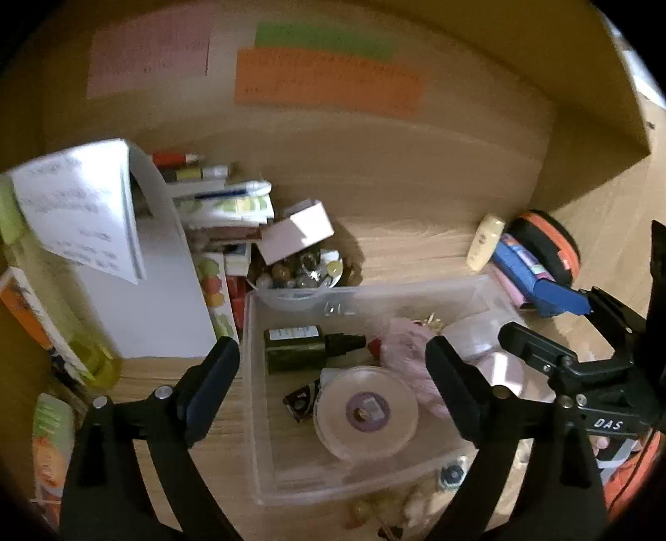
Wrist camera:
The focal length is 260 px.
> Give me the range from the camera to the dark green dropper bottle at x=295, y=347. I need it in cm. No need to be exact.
I'd estimate 21 centimetres.
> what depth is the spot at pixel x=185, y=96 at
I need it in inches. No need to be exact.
The camera is 7 inches from the spot at pixel x=185, y=96.
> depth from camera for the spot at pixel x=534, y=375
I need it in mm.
Estimated at 235 millimetres.
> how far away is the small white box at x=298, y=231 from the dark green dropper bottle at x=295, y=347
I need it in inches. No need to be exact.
They're about 4 inches apart.
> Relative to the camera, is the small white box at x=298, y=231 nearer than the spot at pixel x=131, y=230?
Nope.
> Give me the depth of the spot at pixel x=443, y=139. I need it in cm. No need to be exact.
Roughly 28 centimetres.
